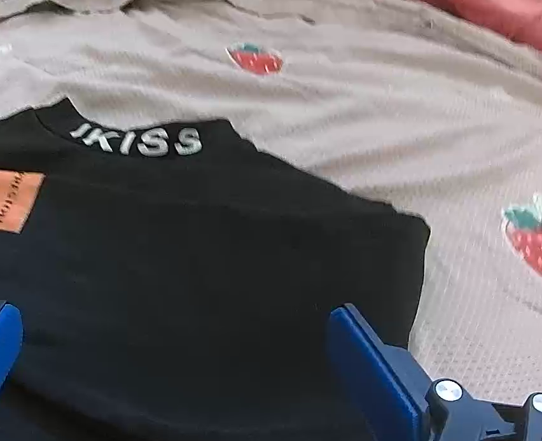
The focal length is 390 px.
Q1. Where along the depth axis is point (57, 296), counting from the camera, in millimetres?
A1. 170 mm from the camera.

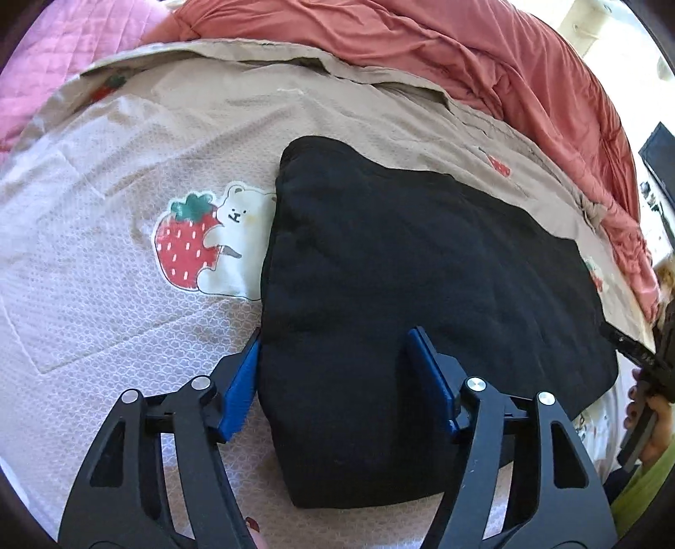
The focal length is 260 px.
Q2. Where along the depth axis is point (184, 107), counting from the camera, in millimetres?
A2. 194 mm from the camera.

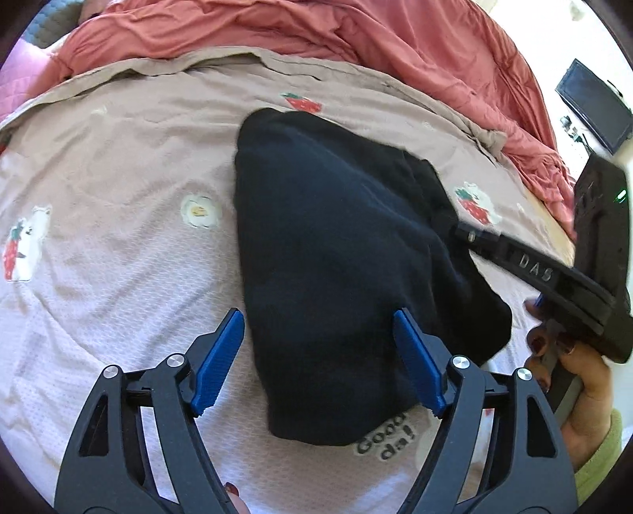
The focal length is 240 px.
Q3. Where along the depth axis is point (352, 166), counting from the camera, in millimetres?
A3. 170 mm from the camera.

